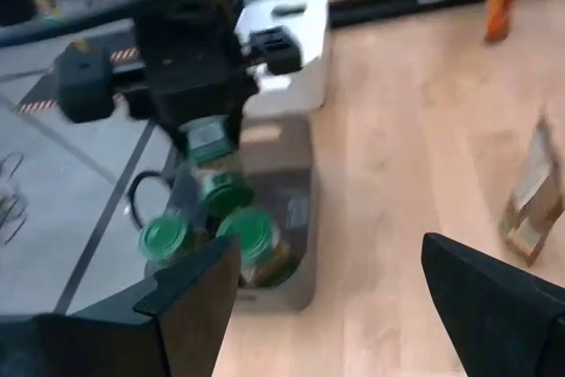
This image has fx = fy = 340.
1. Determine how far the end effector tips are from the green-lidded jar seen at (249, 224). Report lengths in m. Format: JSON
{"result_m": 0.153}
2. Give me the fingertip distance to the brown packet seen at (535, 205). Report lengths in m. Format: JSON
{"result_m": 0.212}
